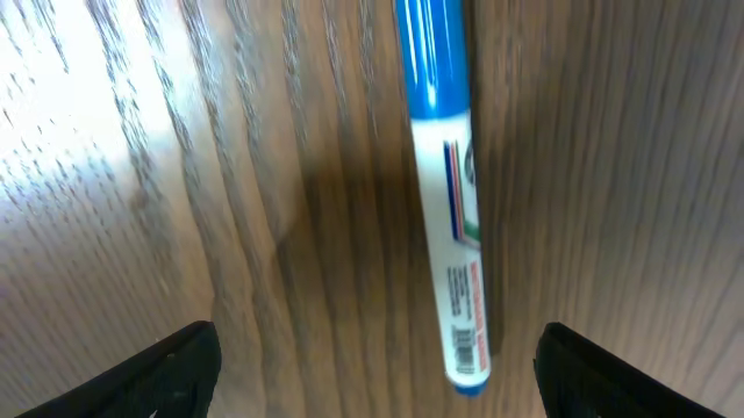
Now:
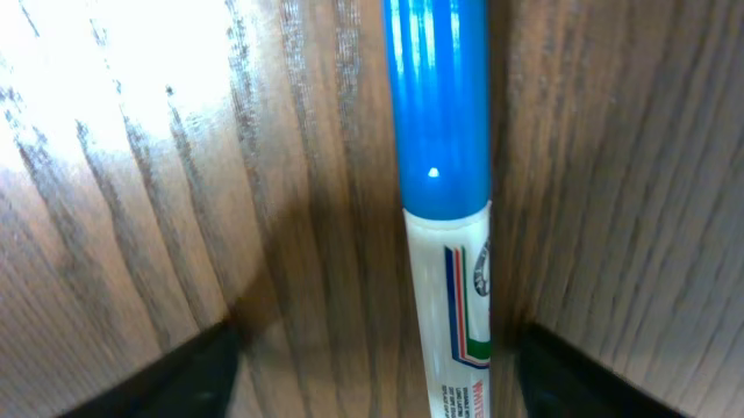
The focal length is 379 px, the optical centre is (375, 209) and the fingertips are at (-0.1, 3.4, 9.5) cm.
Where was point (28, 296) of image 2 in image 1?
[101, 235]
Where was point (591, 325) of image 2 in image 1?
[551, 221]
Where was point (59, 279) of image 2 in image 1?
[131, 216]
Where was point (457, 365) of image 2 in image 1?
[457, 246]
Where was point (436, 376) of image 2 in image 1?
[442, 259]
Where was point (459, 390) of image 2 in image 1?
[460, 270]
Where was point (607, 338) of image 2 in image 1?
[565, 231]
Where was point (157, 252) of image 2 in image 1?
[217, 185]
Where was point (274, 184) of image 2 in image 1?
[312, 118]
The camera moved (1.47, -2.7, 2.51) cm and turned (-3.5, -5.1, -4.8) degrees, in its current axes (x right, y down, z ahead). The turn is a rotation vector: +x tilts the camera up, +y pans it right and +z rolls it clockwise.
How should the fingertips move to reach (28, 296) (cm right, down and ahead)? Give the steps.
In image 1: (101, 235)
Lens distortion: small
Corrected for the turn = (101, 235) rotated by (3.5, 5.1, 4.8) degrees = (149, 191)
Parallax in x = 149 - 28 = 121 px
Pixels from centre = 149 - 375 = -226 px
Depth = (focal length × move right - pixels from centre × move ahead) / parallax = (379 × 1.47 - (-226) × 2.51) / 121 = (557.13 - (-567.26)) / 121 = 1124.39 / 121 = 9.3 cm
Right of the camera = (x - centre x) × depth / focal length = (28 - 375) × 9.3 / 379 = -8.5 cm
Down from the camera = (y - centre y) × depth / focal length = (296 - 209) × 9.3 / 379 = 2.1 cm
From the fingertips = (right, down, depth) - fingertips = (-8.5, 2.1, 9.3) - (-0.1, 3.4, 9.5) = (-8.4, -1.3, -0.2) cm
Between the fingers? no
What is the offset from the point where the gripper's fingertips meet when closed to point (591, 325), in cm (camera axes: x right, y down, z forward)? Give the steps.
In image 1: (551, 221)
Lens distortion: small
Corrected for the turn = (551, 221) rotated by (3.5, 5.1, 4.8) degrees = (593, 215)
Parallax in y = 215 - 325 = -110 px
Pixels from centre = 215 - 209 = 6 px
Depth = (focal length × move down - pixels from centre × move ahead) / parallax = (379 × (-2.7) - 6 × 2.51) / (-110) = (-1023.3 - 15.06) / (-110) = -1038.36 / (-110) = 9.4 cm
Right of the camera = (x - centre x) × depth / focal length = (591 - 375) × 9.4 / 379 = 5.4 cm
Down from the camera = (y - centre y) × depth / focal length = (325 - 209) × 9.4 / 379 = 2.9 cm
From the fingertips = (right, down, depth) - fingertips = (5.4, 2.9, 9.4) - (-0.1, 3.4, 9.5) = (5.5, -0.5, -0.1) cm
Between the fingers? no
